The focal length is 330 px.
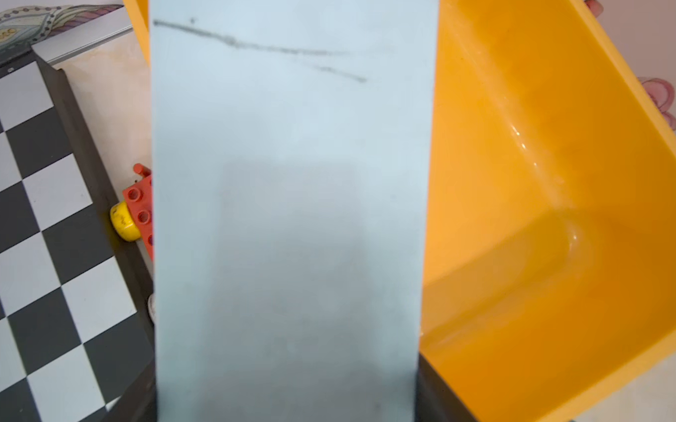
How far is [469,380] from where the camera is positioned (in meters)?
0.222

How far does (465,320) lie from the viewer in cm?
25.4

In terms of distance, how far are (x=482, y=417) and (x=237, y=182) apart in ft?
0.616

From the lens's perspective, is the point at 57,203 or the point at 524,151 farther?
the point at 524,151

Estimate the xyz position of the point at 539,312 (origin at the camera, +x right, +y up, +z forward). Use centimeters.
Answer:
(12.9, -6.1, 24.4)

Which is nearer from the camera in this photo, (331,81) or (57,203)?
(331,81)

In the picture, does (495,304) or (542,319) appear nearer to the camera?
(542,319)

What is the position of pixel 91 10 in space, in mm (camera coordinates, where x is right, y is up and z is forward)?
(-215, 164, 252)

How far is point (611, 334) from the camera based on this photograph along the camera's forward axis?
0.679ft

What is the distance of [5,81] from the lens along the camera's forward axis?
0.191m

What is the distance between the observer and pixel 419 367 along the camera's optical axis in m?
0.091

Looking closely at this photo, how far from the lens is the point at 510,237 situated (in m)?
0.267

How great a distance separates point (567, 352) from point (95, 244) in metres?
0.279

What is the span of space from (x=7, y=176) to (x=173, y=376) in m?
0.217

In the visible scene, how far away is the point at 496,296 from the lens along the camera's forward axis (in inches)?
10.19

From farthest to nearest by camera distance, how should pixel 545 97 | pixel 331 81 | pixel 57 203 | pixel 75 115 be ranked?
pixel 545 97, pixel 75 115, pixel 57 203, pixel 331 81

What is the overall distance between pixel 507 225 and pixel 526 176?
0.126ft

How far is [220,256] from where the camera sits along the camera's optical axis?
7.1cm

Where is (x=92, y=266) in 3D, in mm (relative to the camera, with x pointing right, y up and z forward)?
(-152, -32, 189)

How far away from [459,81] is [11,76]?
32.7 centimetres

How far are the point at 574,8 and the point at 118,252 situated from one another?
0.313 metres

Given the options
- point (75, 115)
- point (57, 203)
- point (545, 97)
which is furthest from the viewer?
point (545, 97)

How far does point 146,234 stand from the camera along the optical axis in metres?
0.202
